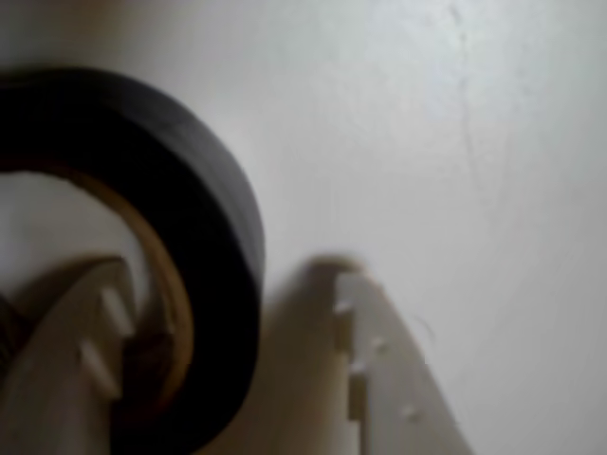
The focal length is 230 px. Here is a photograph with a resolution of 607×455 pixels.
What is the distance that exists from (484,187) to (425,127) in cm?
4.2

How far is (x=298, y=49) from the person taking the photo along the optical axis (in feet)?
0.329

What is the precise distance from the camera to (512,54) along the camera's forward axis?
0.102 meters

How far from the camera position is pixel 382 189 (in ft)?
0.367

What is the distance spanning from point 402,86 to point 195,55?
9.1 cm

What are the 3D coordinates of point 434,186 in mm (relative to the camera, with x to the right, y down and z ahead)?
(66, -20, 112)

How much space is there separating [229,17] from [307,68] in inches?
1.53

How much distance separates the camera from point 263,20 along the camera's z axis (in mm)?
98

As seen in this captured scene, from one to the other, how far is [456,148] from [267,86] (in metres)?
0.091

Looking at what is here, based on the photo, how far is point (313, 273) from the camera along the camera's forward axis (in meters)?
0.119

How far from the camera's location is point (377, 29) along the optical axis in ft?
0.326

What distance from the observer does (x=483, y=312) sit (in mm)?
125

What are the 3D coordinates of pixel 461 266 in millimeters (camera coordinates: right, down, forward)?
(85, 20, 120)

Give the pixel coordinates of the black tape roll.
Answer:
(204,275)

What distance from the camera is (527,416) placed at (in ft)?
0.458
